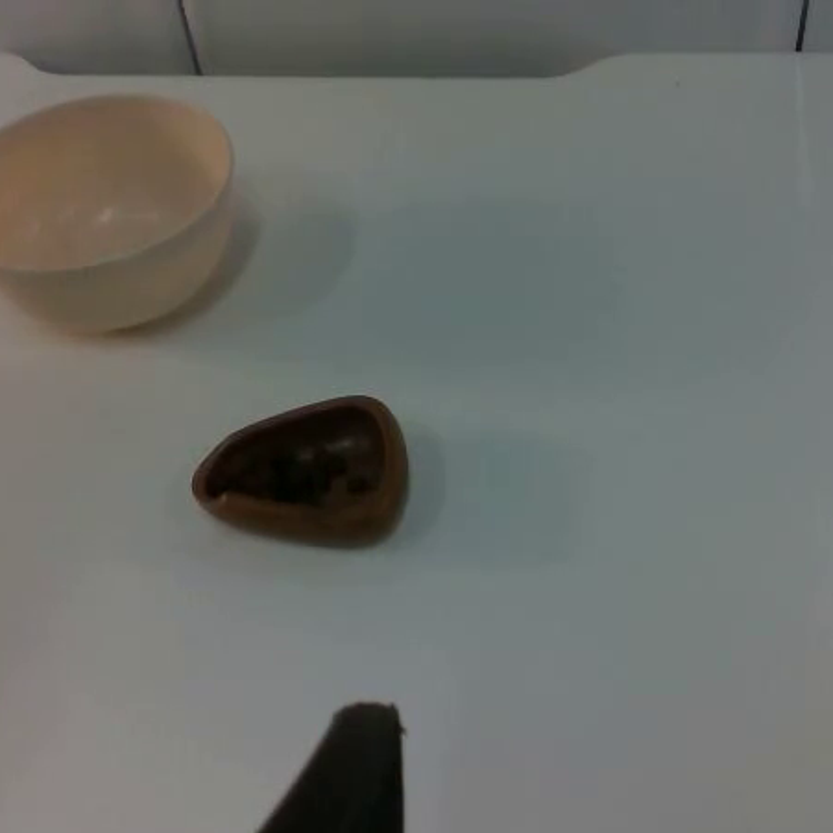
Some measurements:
Would the bowl at pixel [91, 211] be on the left or right hand side of a person facing the camera head-on? Right
Suppose a toy car drives from the bowl at pixel [91, 211] straight to the photo's right side. Does it have to cross the middle of the photo? Yes
